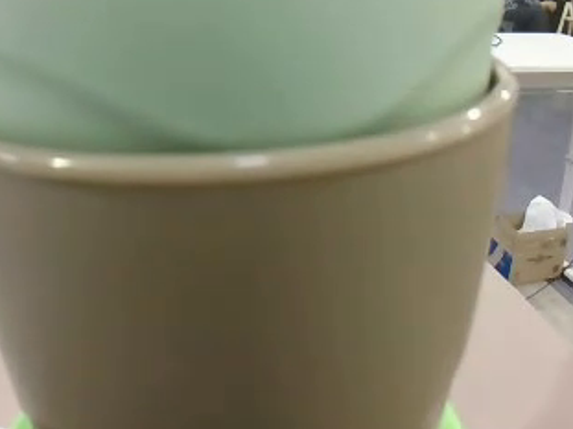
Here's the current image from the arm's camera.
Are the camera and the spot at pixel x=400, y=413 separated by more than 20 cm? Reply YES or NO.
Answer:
NO
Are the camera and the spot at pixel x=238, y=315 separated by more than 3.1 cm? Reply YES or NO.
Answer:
YES
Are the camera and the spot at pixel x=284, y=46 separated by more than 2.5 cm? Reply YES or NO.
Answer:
YES
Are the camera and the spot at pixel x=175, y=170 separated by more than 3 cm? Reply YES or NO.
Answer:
YES
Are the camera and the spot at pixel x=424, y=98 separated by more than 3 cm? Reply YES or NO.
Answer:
YES
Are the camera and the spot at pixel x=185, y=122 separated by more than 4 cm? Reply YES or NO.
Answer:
YES
